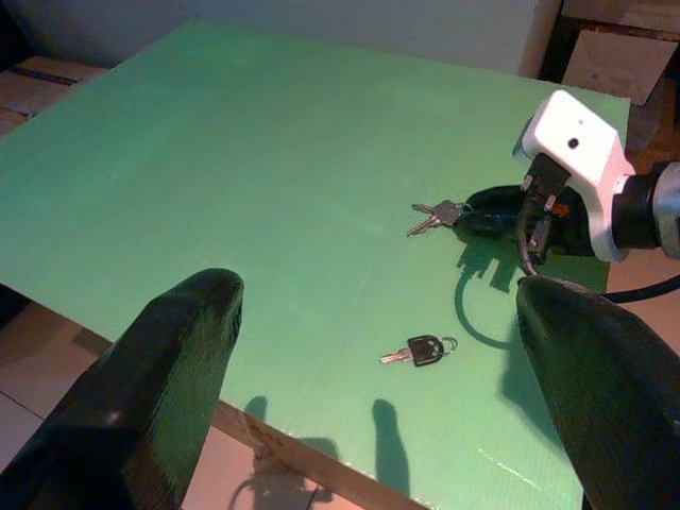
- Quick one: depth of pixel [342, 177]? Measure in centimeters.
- 40.7 cm
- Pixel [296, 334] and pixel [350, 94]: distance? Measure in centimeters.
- 31.2 cm
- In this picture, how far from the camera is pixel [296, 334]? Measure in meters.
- 0.308 m
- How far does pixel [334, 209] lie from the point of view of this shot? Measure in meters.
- 0.381 m
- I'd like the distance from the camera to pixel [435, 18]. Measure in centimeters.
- 49.9 cm
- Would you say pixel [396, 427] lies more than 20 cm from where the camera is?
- yes
